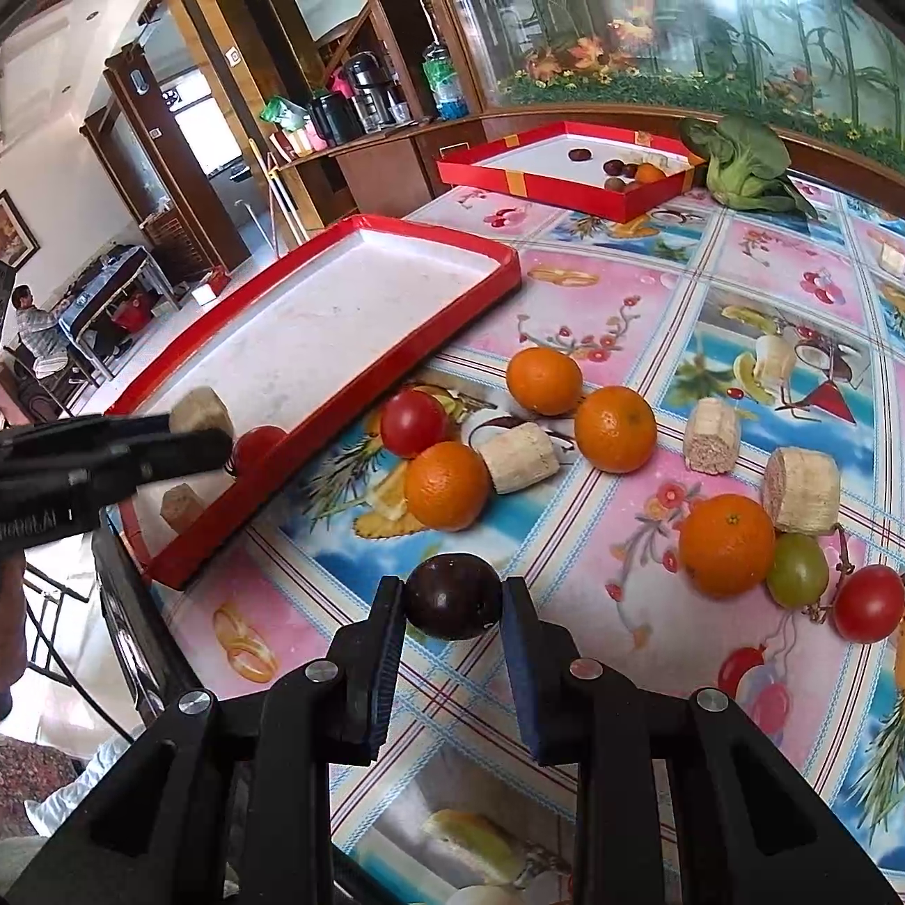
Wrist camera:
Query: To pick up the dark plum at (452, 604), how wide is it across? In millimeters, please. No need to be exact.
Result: 26 mm
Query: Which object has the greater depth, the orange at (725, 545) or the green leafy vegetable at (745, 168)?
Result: the green leafy vegetable
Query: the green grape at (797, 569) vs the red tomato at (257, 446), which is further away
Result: the red tomato
